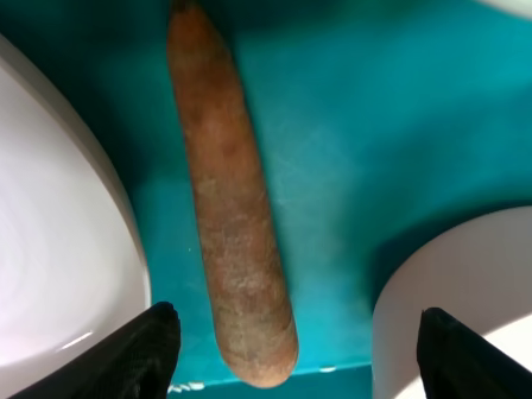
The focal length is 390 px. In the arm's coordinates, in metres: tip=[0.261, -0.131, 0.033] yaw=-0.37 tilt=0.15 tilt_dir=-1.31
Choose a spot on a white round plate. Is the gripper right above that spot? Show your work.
White round plate: pixel (33, 276)
Going straight down, the gripper lands at: (287, 223)
Gap right in the picture ≈ -0.083 m
Gap up in the picture ≈ -0.014 m
Picture right, in the arm's axes = (cos(yaw), sin(yaw)) = (cos(-0.37), sin(-0.37)) = (0.932, -0.362)
Picture up, in the arm's axes = (-sin(yaw), cos(yaw)) = (0.362, 0.932)
Move = gap right · picture right + gap up · picture up = -0.083 · (0.932, -0.362) + (-0.014) · (0.362, 0.932) = (-0.082, 0.017) m
Goal = tip + move = (0.261, -0.131) + (-0.082, 0.017) = (0.179, -0.114) m
Length of the move = √((-0.082)² + 0.017²) = 0.084 m
Lined up (within 0.02 m)? 0.084 ≥ 0.02, so no
